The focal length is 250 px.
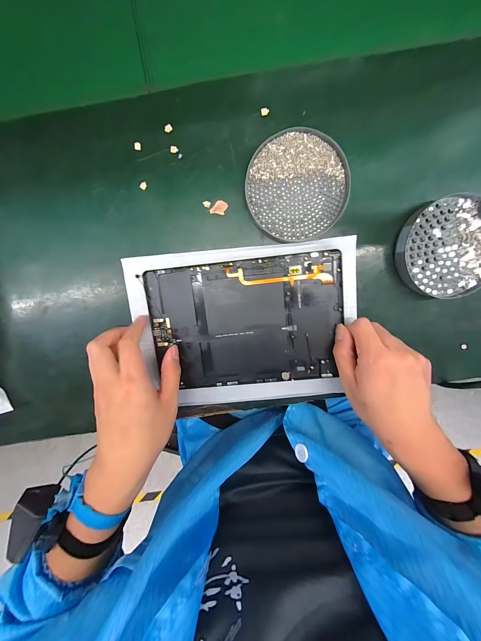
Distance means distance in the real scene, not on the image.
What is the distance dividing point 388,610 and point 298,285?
0.275 metres

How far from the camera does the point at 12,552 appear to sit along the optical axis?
0.251 metres

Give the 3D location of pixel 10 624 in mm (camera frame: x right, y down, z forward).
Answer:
(-224, 296, 244)

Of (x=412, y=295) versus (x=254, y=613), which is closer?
(x=254, y=613)

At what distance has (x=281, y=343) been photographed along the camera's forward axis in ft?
1.036

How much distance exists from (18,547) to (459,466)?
457 millimetres

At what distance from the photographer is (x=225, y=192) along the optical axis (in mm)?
293

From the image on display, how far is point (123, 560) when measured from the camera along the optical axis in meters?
0.236

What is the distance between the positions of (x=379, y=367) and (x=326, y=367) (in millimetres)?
69

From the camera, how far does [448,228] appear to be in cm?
29.2

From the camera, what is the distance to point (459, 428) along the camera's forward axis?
122.3 centimetres

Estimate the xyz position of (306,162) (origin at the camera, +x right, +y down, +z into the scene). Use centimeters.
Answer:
(7.4, -17.6, 27.9)

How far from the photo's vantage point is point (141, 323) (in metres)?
0.291

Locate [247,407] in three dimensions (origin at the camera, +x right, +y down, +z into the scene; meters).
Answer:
(0.009, 0.120, 0.347)

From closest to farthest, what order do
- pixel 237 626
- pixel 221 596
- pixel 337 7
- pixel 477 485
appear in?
pixel 237 626 < pixel 221 596 < pixel 477 485 < pixel 337 7

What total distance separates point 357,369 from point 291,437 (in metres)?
0.119

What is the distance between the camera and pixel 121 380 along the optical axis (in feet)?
0.826

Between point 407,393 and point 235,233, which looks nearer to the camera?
point 407,393

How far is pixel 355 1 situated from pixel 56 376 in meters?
0.592

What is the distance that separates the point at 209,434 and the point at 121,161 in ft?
1.378

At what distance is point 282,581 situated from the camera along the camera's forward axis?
0.203 metres

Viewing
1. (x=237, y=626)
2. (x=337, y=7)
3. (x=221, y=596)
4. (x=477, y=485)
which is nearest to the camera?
(x=237, y=626)

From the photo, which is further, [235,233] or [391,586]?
[235,233]
